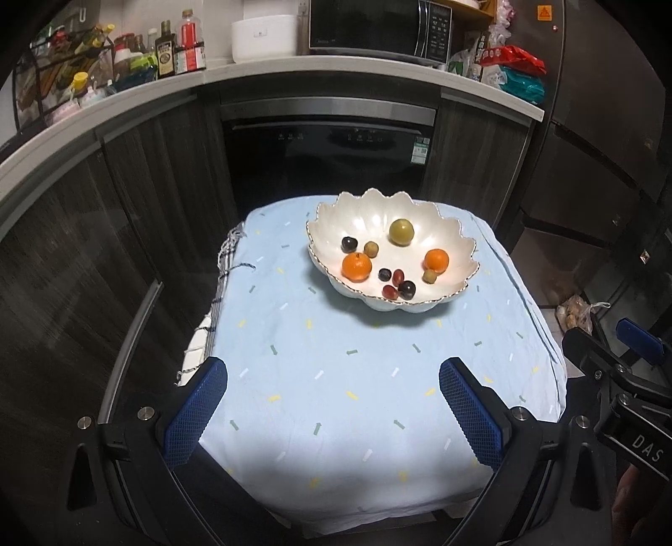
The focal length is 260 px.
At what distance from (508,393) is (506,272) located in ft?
0.850

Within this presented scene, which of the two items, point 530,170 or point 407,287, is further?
point 530,170

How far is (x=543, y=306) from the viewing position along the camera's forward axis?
3.120 feet

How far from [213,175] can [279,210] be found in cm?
32.3

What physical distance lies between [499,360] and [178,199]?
0.714 metres

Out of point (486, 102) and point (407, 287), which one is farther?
point (486, 102)

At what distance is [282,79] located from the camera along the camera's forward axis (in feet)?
1.580

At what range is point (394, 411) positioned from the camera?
273mm

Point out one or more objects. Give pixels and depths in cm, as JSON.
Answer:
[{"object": "green round fruit", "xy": [401, 231], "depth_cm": 44.2}, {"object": "white scalloped bowl", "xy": [374, 219], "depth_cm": 48.8}, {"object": "light blue cloth", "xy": [336, 378], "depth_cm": 30.2}]

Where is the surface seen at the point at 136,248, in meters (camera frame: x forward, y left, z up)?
(0.382, 0.372, 0.070)

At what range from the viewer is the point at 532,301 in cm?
38.2

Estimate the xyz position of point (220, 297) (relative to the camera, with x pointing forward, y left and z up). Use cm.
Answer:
(37.6, 17.4, -1.9)

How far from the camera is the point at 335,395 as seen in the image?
0.287 m

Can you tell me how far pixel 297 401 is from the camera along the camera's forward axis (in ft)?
0.917

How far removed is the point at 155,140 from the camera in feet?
1.213

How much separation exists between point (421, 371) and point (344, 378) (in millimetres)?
101

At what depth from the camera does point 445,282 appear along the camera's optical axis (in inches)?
15.34

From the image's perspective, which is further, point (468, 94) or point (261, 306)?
point (468, 94)
